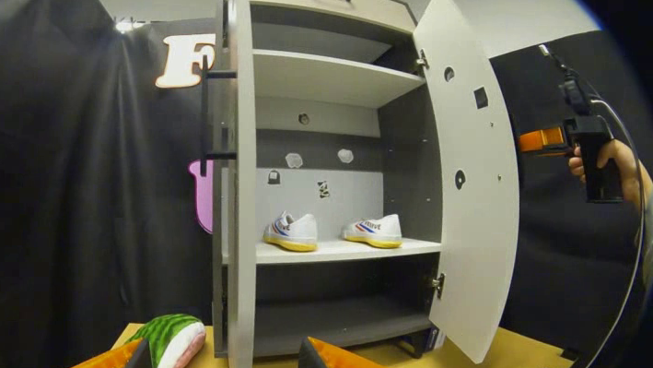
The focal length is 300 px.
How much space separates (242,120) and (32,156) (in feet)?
1.924

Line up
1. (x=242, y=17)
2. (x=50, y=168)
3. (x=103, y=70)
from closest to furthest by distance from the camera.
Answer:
(x=242, y=17) → (x=50, y=168) → (x=103, y=70)

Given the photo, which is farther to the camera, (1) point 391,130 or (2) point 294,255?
(1) point 391,130

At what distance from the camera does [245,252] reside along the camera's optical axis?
226 millimetres

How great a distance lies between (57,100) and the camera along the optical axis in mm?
493

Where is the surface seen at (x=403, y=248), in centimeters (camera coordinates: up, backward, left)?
(-15.0, -61.9, -17.6)

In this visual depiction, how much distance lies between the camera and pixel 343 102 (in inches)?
34.87

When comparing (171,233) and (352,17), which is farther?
(171,233)

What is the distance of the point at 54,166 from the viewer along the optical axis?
1.660ft

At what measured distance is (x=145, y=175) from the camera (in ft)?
2.965

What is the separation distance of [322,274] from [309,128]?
48.4 centimetres

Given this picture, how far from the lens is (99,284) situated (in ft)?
2.294

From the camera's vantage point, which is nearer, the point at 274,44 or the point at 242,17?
the point at 242,17

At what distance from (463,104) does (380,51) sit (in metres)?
0.374

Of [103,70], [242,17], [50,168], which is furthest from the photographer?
[103,70]

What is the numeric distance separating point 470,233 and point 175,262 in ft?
3.187

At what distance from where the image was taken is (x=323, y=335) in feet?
1.918

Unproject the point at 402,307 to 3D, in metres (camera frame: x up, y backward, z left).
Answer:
(-0.369, -0.743, -0.235)

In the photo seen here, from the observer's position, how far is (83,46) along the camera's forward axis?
1.897 feet

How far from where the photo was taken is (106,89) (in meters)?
0.788

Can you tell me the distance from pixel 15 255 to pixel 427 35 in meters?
1.109

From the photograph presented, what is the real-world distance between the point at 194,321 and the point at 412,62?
0.966m

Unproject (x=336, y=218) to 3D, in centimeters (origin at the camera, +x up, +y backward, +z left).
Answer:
(-11.3, -87.9, -3.2)
